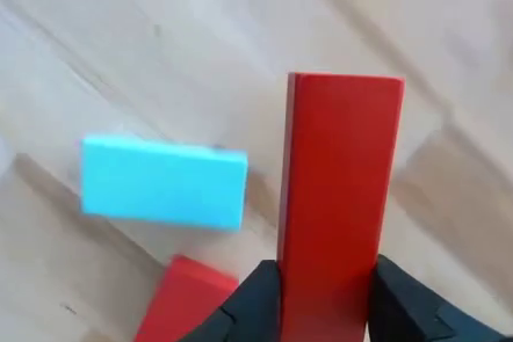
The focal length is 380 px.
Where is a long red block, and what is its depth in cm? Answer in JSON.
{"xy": [344, 106], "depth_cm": 8.0}
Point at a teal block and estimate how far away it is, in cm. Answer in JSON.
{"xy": [153, 181], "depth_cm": 14.2}
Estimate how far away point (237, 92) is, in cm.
14.9
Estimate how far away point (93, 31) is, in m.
0.143
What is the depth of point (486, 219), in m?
0.162
